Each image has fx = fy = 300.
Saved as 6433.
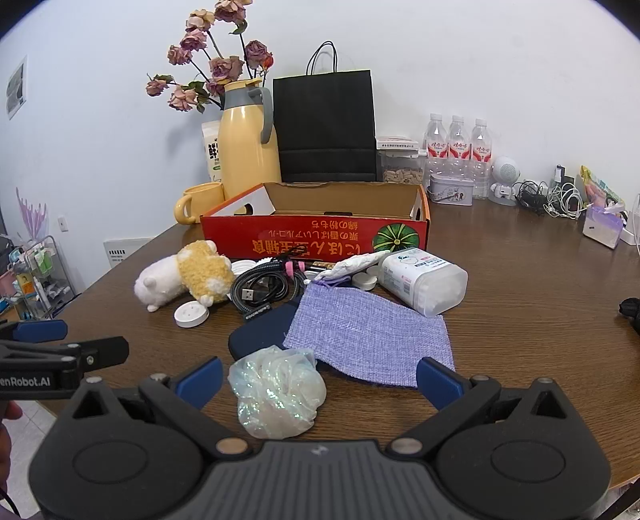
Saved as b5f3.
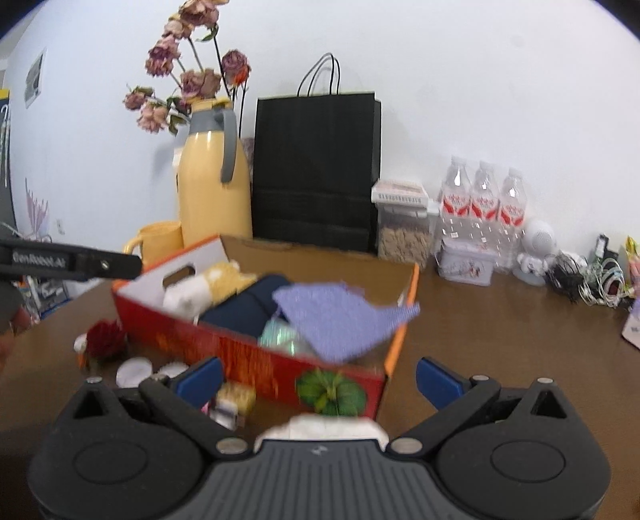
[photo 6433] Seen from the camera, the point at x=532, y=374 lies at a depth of 21.2 cm.
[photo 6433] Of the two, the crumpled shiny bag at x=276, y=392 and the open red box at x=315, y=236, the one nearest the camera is the crumpled shiny bag.
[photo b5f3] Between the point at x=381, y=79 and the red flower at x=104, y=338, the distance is 67.9 cm.
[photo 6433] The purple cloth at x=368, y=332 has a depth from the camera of 25.2 cm.
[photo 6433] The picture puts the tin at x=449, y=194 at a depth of 64.9 cm.
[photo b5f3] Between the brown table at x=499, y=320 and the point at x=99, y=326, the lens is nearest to the point at x=99, y=326.
